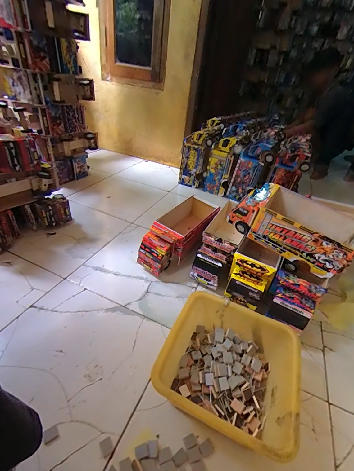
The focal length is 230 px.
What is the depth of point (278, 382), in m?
0.467
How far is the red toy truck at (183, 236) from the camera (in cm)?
87.5
